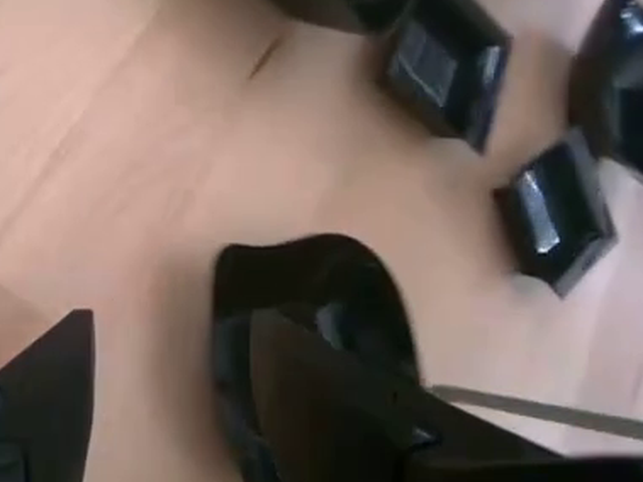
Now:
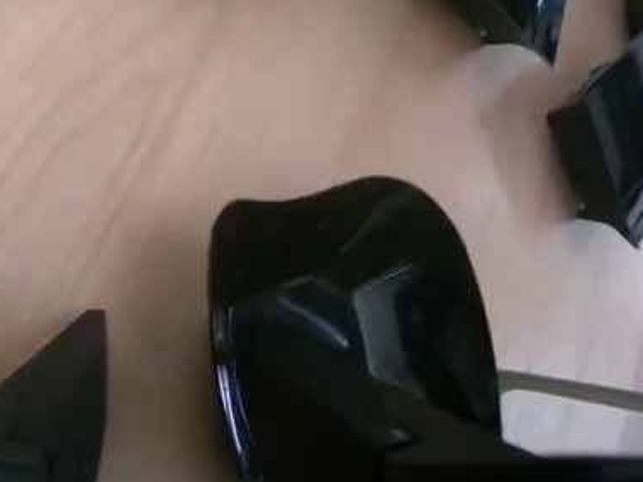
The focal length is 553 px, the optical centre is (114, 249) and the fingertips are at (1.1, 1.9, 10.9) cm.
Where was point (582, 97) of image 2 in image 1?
[513, 180]
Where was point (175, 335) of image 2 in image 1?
[188, 342]
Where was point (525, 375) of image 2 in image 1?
[468, 391]
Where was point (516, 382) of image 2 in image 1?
[459, 396]
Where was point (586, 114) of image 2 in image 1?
[517, 193]
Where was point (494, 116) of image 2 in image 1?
[447, 190]
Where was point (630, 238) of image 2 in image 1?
[558, 290]
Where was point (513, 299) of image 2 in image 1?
[459, 333]
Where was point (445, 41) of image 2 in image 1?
[405, 133]
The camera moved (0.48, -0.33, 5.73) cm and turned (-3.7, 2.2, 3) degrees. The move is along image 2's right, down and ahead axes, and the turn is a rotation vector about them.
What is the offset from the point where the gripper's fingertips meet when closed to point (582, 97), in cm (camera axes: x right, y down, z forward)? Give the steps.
Same point in image 1: (513, 180)
Lens distortion: small
Corrected for the turn = (513, 180) rotated by (3.7, -2.2, -3) degrees = (481, 126)
Parallax in x = 481 − 582 = -101 px
Pixels from centre = 481 − 114 = 367 px
Depth = (focal length × move right − pixels from centre × move ahead) ÷ parallax = (553 × 0.48 − 367 × 5.73) ÷ (-101) = (265.44 − 2102.91) ÷ (-101) = -1837.47 ÷ (-101) = 18.2 cm
Right of the camera ≈ 15.6 cm
Down from the camera ≈ -5.1 cm
From the fingertips = (right, down, depth) − fingertips = (15.6, -5.1, 18.2) − (1.1, 1.9, 10.9) = (14.5, -7.0, 7.3) cm
Would the fingertips close on that exact spot? no
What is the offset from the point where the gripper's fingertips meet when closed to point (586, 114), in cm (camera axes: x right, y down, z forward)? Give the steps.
Same point in image 1: (517, 193)
Lens distortion: small
Corrected for the turn = (517, 193) rotated by (3.7, -2.2, -3) degrees = (485, 138)
Parallax in x = 485 − 586 = -101 px
Pixels from centre = 485 − 114 = 371 px
Depth = (focal length × move right − pixels from centre × move ahead) ÷ parallax = (553 × 0.48 − 371 × 5.73) ÷ (-101) = (265.44 − 2125.83) ÷ (-101) = -1860.39 ÷ (-101) = 18.4 cm
Right of the camera ≈ 15.9 cm
Down from the camera ≈ -4.6 cm
From the fingertips = (right, down, depth) − fingertips = (15.9, -4.6, 18.4) − (1.1, 1.9, 10.9) = (14.8, -6.5, 7.5) cm
Would the fingertips close on that exact spot? no
